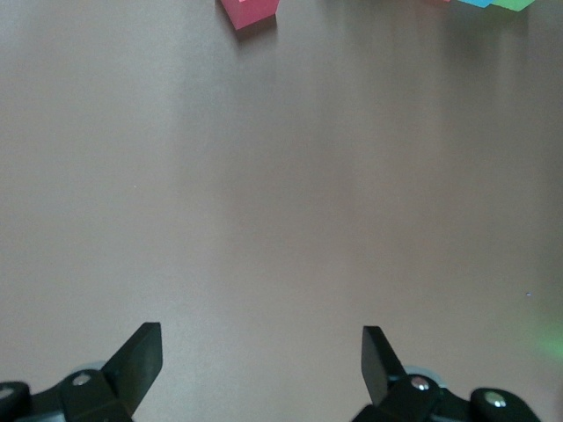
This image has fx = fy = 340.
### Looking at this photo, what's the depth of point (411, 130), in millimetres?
Point (411, 130) sits about 493 mm away.

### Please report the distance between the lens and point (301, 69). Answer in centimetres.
It's 45.7 cm away.

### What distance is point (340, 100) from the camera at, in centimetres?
Its depth is about 46.9 cm.

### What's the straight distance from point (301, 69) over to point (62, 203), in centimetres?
34.2 cm or so.

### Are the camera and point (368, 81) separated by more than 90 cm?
No.

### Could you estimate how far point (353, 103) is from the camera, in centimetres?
Roughly 47.3 cm.

